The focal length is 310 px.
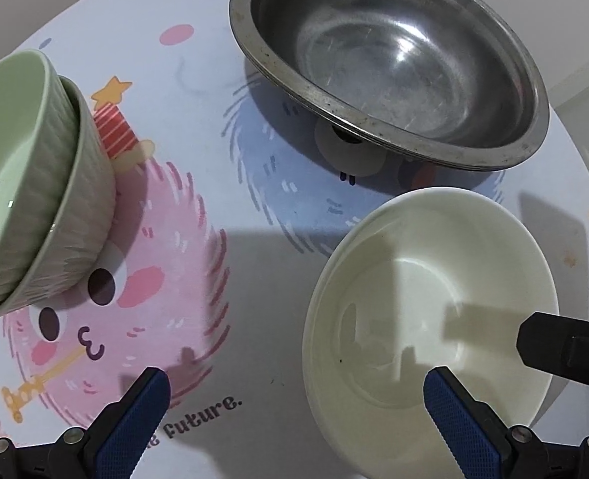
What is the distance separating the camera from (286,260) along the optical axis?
0.15 m

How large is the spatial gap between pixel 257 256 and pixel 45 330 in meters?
0.14

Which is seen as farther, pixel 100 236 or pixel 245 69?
pixel 245 69

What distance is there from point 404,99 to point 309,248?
0.11 m

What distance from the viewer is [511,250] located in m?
0.11

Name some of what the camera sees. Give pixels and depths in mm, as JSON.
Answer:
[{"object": "large steel basin", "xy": [390, 54], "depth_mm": 179}, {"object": "cream ribbed bowl", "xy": [431, 330], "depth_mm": 146}]

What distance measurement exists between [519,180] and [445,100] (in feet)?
0.25

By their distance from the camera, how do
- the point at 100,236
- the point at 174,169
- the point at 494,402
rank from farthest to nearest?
the point at 174,169 > the point at 100,236 > the point at 494,402

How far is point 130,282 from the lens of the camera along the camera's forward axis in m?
0.14

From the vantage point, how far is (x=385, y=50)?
0.18 m

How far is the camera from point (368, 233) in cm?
10.2

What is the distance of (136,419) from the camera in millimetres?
71

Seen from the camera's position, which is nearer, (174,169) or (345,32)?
(174,169)

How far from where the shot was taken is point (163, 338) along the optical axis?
5.35 inches

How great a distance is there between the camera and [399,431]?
4.47 inches

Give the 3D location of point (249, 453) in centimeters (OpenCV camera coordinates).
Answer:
(-2.4, 10.7, 12.7)

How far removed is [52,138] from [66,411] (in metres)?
0.15

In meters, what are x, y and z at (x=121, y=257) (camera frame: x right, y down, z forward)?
(-0.090, 0.007, 0.142)
